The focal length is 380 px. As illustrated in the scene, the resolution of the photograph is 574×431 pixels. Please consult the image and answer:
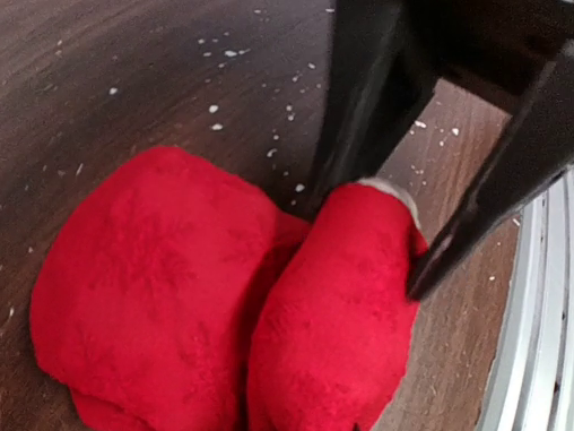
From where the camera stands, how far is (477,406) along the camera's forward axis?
0.13 meters

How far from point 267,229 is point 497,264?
0.440ft

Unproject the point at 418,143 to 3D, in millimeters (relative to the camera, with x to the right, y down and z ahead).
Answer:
(70, -40, 195)

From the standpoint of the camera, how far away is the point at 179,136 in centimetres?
13.6

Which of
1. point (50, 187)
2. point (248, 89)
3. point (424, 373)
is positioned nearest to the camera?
point (50, 187)

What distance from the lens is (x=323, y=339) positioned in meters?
0.08

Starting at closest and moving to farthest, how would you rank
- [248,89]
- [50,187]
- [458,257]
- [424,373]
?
1. [458,257]
2. [50,187]
3. [424,373]
4. [248,89]

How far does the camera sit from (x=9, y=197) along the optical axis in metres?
0.10

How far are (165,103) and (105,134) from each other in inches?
1.10

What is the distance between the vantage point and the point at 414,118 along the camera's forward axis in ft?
0.46

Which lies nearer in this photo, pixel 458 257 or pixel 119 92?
pixel 458 257

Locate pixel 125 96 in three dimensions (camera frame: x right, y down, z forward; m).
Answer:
(-0.063, -0.047, 0.136)

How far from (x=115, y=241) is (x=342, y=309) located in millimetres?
60

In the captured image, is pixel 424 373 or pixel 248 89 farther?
pixel 248 89

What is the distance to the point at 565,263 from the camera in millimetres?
209

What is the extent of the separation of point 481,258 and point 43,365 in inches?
7.35

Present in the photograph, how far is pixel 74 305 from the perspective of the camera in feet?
0.27

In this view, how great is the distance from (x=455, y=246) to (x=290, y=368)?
4.9 cm

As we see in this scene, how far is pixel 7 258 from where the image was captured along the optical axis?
9.2cm

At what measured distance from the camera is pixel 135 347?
0.274ft

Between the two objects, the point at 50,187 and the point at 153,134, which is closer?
the point at 50,187

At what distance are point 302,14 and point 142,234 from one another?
0.598 feet

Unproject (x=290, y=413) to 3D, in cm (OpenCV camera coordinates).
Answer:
(0.0, 4.1, 7.1)
